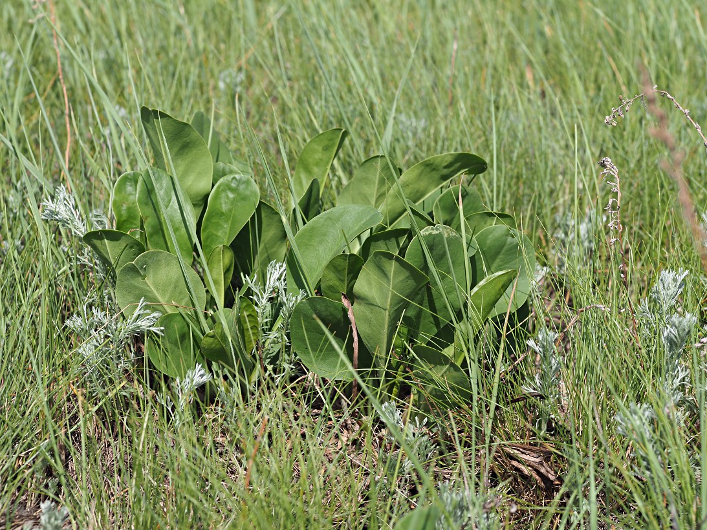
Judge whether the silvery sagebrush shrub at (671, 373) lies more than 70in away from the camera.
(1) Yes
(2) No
2
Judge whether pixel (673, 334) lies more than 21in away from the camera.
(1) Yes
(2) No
1
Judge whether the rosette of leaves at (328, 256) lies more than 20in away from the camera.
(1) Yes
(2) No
1
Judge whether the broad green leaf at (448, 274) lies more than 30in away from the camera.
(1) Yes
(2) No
1
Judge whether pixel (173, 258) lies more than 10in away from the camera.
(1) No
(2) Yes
2
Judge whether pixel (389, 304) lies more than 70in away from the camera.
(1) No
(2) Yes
1
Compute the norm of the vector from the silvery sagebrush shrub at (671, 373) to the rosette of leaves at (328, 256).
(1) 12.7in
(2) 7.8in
1
